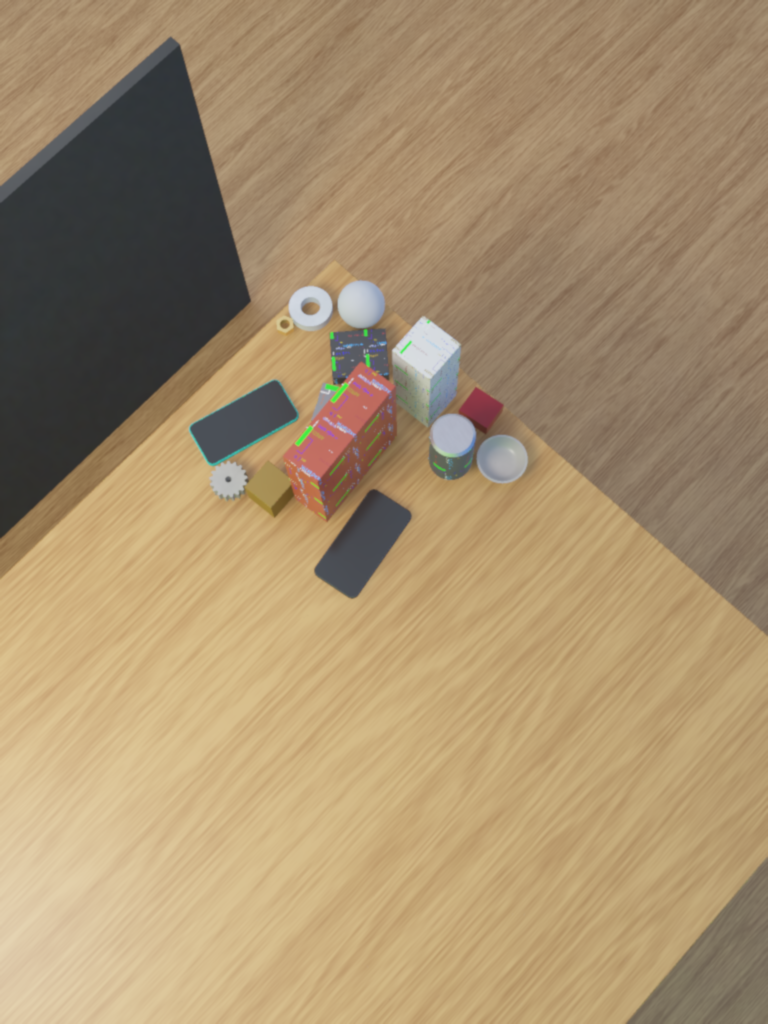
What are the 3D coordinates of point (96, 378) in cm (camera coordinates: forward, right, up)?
(242.9, -54.2, 25.2)

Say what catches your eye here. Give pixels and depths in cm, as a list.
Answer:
- gear [226, 486]: 194.1 cm
- ball [361, 304]: 196.6 cm

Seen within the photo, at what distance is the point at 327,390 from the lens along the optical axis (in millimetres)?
1916

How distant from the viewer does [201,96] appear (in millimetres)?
2868

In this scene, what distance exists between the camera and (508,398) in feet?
8.741

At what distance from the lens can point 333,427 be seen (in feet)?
5.783

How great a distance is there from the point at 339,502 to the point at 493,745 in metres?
0.423

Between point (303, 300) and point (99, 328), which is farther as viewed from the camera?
point (99, 328)

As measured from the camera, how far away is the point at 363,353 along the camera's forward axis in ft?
6.529

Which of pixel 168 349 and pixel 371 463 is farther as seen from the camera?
pixel 168 349

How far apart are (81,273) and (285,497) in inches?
21.53

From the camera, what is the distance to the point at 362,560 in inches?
75.66

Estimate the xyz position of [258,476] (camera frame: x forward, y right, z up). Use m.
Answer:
(1.908, -0.186, 0.053)

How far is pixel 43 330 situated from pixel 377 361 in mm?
589

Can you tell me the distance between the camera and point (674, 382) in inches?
104.99

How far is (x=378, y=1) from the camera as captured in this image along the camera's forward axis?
2926 millimetres

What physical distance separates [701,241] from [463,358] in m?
0.576

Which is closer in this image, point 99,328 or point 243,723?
point 243,723
